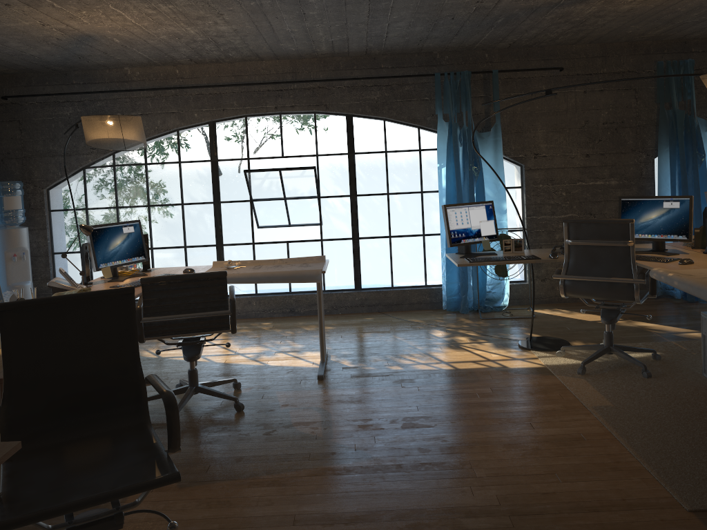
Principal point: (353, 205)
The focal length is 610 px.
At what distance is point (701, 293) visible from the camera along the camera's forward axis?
297 cm

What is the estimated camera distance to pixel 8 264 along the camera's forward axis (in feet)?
18.7

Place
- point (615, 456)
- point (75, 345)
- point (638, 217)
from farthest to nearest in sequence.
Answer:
1. point (638, 217)
2. point (615, 456)
3. point (75, 345)

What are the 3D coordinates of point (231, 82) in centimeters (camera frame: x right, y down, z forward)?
(-118, -120, 592)

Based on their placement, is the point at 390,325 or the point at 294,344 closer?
the point at 294,344

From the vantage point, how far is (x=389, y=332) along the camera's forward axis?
17.2ft

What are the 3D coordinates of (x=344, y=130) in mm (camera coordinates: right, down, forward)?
(-303, -2465, 19829)

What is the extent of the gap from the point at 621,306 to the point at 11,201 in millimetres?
5306

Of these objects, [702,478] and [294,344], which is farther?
[294,344]

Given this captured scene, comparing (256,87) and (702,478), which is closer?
(702,478)

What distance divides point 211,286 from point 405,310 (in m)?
2.86

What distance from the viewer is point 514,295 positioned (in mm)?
6016

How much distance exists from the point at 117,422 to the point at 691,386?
3.23 meters

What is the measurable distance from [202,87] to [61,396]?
406cm

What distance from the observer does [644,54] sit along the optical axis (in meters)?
5.88

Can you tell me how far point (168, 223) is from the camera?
2106 cm

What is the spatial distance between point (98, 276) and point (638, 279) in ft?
67.8

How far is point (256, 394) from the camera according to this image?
12.8 feet

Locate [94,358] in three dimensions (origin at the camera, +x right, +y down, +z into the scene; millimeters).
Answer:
(-930, 548, 2187)

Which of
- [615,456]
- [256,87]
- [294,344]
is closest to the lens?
[615,456]

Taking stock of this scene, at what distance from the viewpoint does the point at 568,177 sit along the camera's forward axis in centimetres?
595

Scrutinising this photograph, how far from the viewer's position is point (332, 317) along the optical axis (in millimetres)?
5894

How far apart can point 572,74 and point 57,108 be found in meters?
5.01
